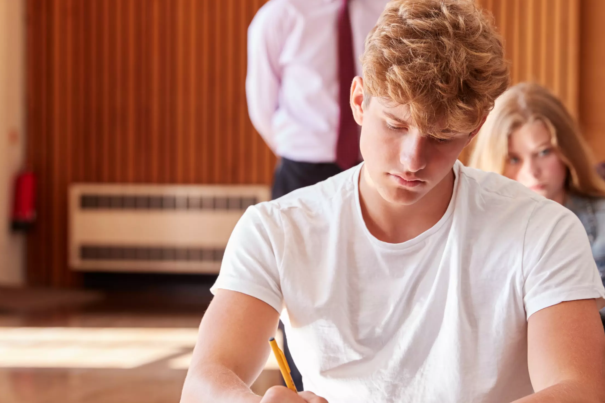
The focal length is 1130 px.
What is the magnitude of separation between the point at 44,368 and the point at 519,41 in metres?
4.48

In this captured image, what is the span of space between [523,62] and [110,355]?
3995mm

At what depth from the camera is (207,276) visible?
8.59 meters

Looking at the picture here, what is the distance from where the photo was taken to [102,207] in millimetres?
8657

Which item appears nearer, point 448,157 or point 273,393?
point 273,393

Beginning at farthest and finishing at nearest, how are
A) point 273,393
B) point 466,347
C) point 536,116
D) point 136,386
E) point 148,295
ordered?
point 148,295, point 136,386, point 536,116, point 466,347, point 273,393

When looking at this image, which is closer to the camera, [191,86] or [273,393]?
[273,393]

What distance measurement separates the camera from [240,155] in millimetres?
8605

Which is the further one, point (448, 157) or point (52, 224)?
point (52, 224)

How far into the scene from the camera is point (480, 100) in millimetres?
1684

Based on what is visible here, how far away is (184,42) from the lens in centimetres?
865

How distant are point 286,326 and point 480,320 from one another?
30 centimetres

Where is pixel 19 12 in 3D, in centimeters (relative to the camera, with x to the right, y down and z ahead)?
(-220, -147, 872)

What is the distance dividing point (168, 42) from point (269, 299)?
7.18 meters

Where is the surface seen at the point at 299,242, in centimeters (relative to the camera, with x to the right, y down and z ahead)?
(-1, 6, 176)

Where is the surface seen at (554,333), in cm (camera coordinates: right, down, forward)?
(36, 19, 165)

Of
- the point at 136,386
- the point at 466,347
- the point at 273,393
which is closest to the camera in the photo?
the point at 273,393

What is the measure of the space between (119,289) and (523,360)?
285 inches

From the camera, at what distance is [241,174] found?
861 cm

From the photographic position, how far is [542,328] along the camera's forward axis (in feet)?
5.46

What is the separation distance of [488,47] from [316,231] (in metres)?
0.38

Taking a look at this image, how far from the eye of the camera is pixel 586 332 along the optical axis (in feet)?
5.44

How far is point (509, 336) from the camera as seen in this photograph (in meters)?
1.72
